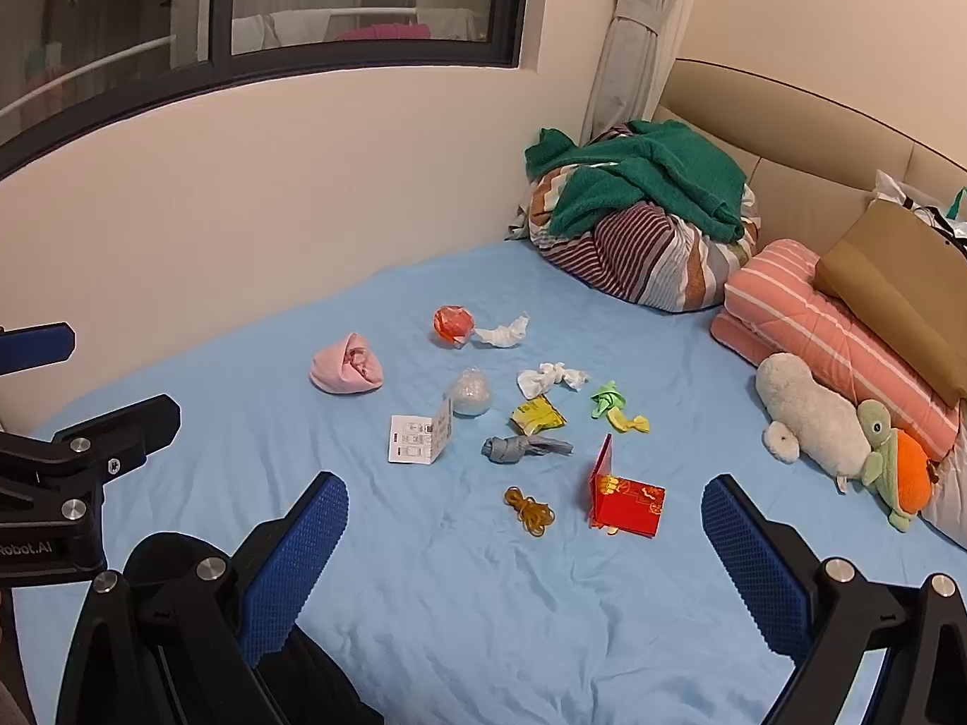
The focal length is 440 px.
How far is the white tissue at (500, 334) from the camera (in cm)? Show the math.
Real size ≈ 9.4 cm
Opposite edges: (479, 340), (526, 328)
Size in pixels = sqrt((526 - 479)^2 + (340 - 328)^2) = 49 px
Depth = focal length * real size / size in pixels = 440 * 9.4 / 49 = 84.4 cm
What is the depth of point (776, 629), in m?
0.07
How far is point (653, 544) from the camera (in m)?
0.52
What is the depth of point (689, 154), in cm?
95.9
